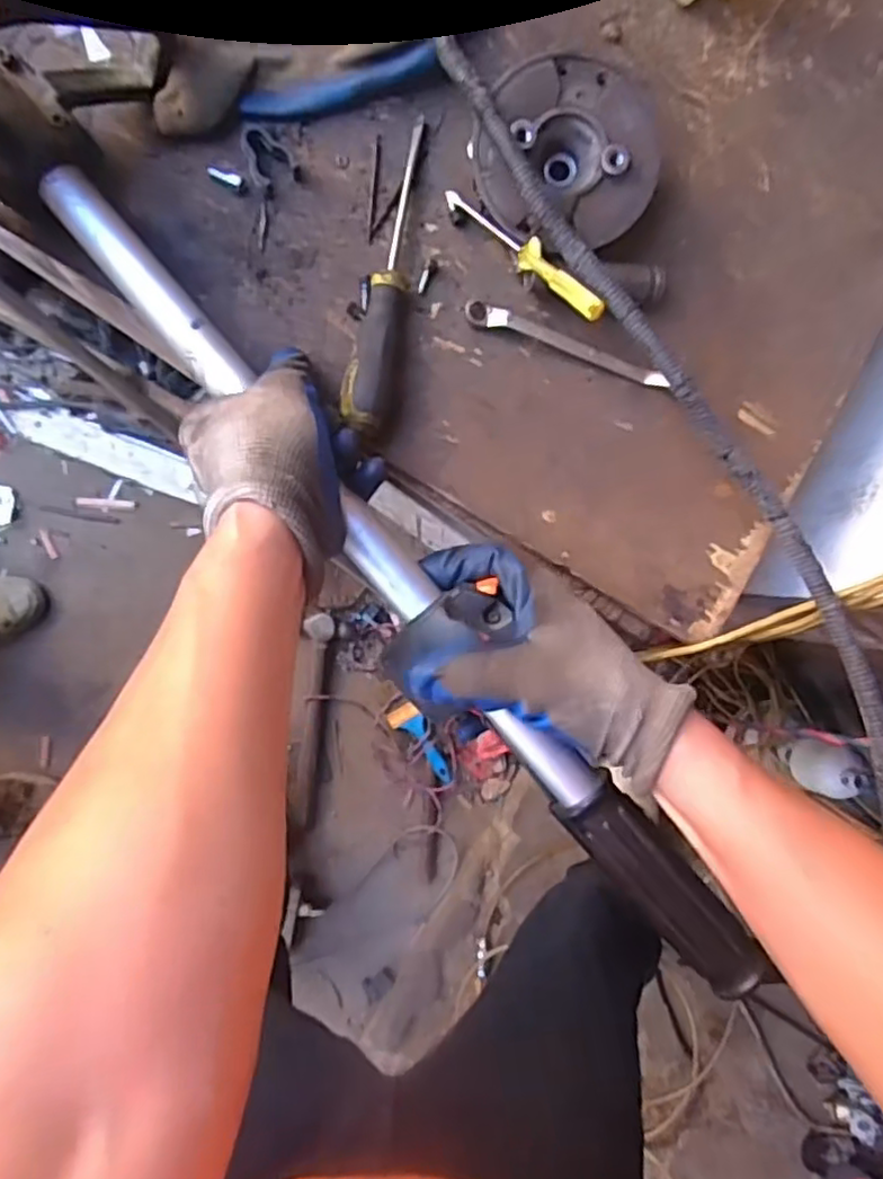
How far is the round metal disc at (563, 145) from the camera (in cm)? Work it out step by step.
Edges: (590, 57), (591, 249)
Actual span across the line of sight ~ 11.0 cm
Span in the image = sqrt((591 - 590)**2 + (249 - 57)**2) = 192 px
Focal length ~ 720 px
Distance from the camera = focal length * actual span / span in the image = 720 * 11.0 / 192 = 41.2 cm
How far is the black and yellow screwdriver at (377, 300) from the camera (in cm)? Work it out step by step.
Edges: (419, 117), (366, 443)
Actual span across the line of sight ~ 18.7 cm
Span in the image = sqrt((419 - 366)**2 + (443 - 117)**2) = 330 px
Distance from the camera = focal length * actual span / span in the image = 720 * 18.7 / 330 = 40.8 cm
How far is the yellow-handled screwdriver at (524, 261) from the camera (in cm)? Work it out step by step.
Edges: (446, 190), (603, 314)
Actual span across the line of sight ~ 11.2 cm
Span in the image = sqrt((603 - 446)**2 + (314 - 190)**2) = 200 px
Distance from the camera = focal length * actual span / span in the image = 720 * 11.2 / 200 = 40.3 cm
